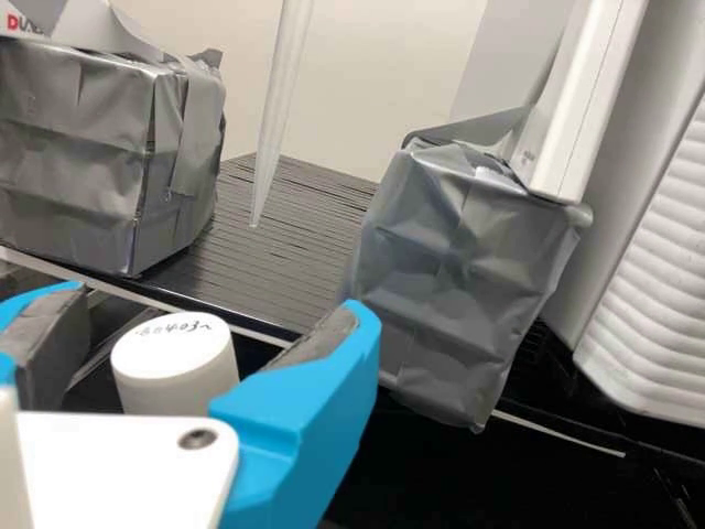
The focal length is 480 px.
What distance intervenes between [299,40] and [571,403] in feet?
0.77

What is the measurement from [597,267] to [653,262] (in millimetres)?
32

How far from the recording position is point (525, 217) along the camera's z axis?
197 mm

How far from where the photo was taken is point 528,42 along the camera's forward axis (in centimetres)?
32.6

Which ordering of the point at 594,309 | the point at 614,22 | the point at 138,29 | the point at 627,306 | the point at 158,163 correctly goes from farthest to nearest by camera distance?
the point at 138,29, the point at 158,163, the point at 594,309, the point at 627,306, the point at 614,22

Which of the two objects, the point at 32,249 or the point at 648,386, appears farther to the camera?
the point at 32,249

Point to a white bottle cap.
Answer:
(176, 358)

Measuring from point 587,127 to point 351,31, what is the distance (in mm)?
614

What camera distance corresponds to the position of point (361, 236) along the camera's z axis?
214 millimetres

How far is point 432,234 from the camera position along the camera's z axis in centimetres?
20.6

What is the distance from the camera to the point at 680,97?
0.648 ft

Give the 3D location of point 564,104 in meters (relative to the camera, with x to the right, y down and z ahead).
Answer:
(0.080, -0.061, 0.183)

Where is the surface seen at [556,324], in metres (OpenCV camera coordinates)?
(0.104, 0.030, 0.246)

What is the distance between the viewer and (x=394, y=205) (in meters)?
0.20

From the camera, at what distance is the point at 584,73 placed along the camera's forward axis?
18.1 cm

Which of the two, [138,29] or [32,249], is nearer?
[32,249]

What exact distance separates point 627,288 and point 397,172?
0.353 feet

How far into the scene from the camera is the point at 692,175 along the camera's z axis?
0.18 m
